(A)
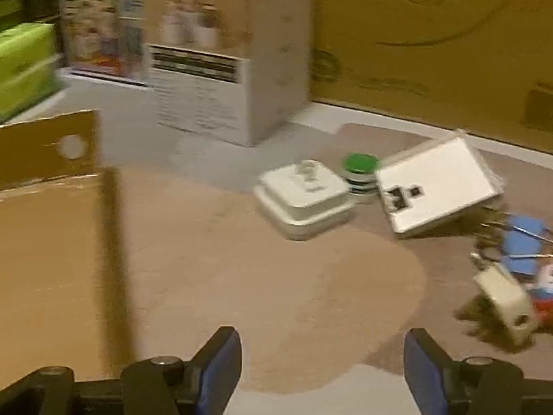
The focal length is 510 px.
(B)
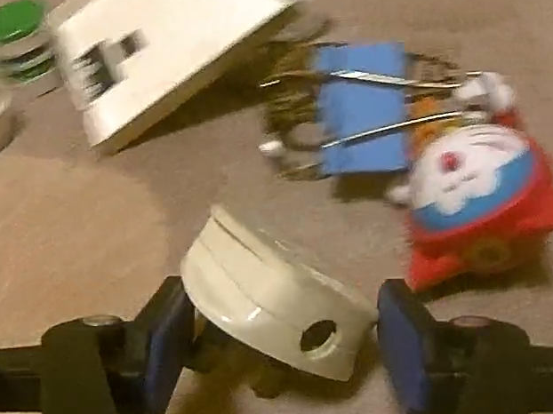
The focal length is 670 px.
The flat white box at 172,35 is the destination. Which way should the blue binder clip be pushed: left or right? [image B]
left
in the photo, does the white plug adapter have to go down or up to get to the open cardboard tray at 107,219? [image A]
up
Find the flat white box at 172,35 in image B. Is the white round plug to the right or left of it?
right
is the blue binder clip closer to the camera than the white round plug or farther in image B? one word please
farther
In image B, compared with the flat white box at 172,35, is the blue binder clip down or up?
down
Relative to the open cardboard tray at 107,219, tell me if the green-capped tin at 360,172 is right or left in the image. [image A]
right
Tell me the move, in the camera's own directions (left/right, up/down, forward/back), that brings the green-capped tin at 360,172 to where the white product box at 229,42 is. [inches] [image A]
4.5 in left, 4.7 in up, 0.9 in forward
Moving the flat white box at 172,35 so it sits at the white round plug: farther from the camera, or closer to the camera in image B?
closer
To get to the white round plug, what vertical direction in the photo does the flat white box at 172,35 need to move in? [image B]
down
